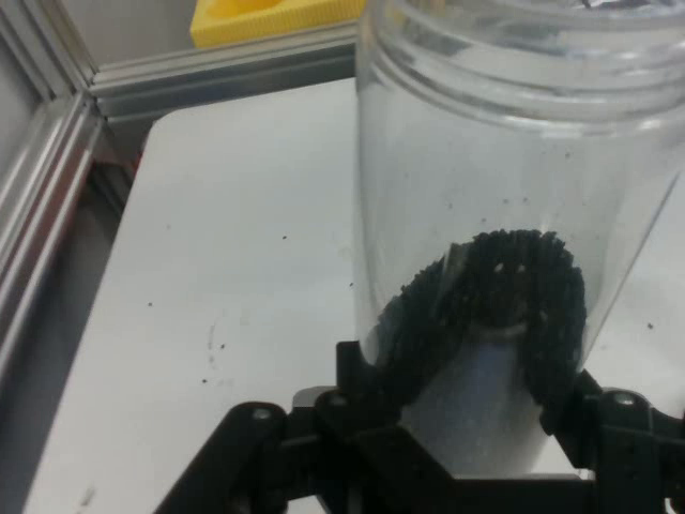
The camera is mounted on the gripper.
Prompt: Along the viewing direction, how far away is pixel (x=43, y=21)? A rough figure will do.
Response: 76cm

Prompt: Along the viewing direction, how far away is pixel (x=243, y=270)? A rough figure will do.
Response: 50cm

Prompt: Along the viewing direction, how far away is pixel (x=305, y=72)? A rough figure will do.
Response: 81cm

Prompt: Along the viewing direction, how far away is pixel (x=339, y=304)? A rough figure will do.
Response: 46cm

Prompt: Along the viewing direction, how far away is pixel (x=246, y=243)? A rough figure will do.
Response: 52cm

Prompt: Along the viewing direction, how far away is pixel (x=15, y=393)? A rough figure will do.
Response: 68cm

